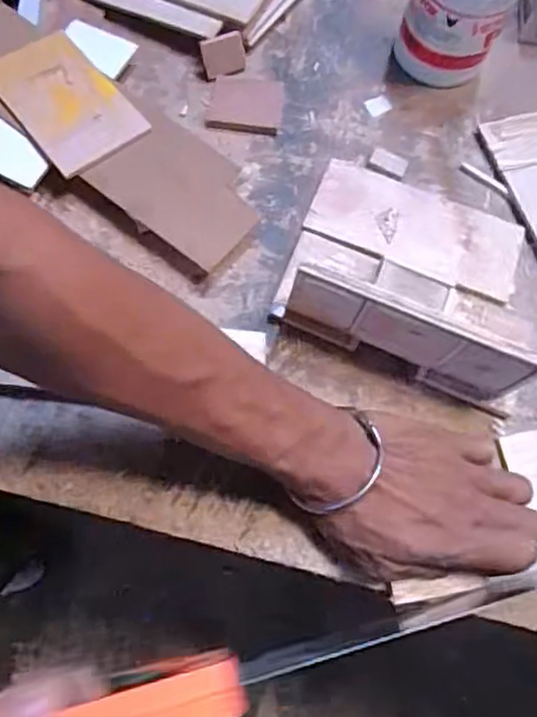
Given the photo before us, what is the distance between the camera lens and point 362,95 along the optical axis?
505 mm

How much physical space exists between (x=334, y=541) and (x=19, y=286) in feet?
0.798

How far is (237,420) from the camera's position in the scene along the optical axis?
0.321 meters

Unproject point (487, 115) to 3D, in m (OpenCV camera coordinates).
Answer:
(0.190, -0.211, 0.517)

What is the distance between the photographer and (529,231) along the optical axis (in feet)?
1.566

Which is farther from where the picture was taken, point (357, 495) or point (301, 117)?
point (301, 117)

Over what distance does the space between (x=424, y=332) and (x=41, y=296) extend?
240mm

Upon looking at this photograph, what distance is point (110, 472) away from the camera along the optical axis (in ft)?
1.339

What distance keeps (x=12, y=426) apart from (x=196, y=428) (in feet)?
0.540

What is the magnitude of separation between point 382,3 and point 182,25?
198 millimetres

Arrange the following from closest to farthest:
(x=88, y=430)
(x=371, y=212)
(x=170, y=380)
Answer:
1. (x=170, y=380)
2. (x=88, y=430)
3. (x=371, y=212)

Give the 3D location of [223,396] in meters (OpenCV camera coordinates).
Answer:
(-0.022, 0.017, 0.310)

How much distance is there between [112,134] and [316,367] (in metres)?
0.234

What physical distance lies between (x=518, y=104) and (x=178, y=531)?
440 mm

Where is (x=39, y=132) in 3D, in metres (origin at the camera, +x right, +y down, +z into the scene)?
(-0.176, -0.172, 0.442)

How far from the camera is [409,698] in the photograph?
43.12 inches

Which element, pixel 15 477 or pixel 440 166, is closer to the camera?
pixel 15 477

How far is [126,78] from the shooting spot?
50.3cm

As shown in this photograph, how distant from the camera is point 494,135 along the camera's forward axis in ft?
1.627

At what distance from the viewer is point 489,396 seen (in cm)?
43.2

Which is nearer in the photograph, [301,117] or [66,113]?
[66,113]

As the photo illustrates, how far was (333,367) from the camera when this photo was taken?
441mm

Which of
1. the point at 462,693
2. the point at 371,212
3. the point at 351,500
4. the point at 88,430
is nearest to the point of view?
the point at 351,500
